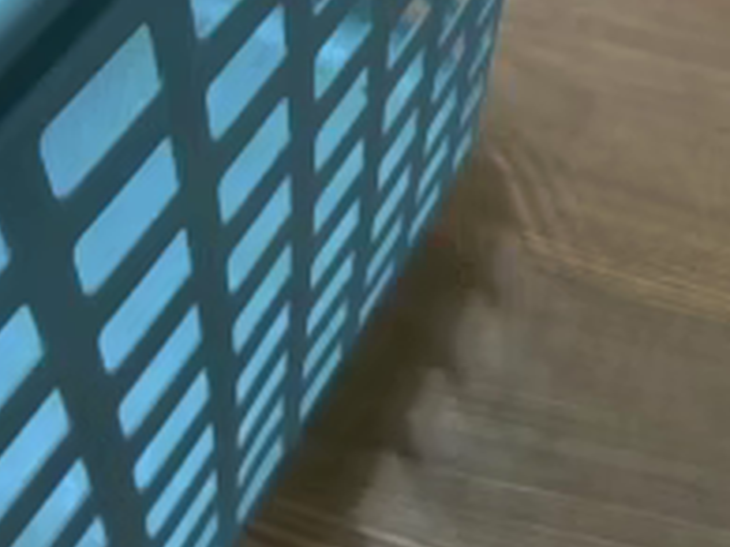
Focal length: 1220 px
closer to camera (the point at column 248, row 95 vs the point at column 451, row 387) ... point at column 248, row 95
the point at column 600, row 144 depth from viewpoint (cm) ... 50
distance camera to the point at column 241, row 515 (cm) ... 37
farther item, the point at column 121, row 159 vs the point at column 9, row 545 ... point at column 9, row 545
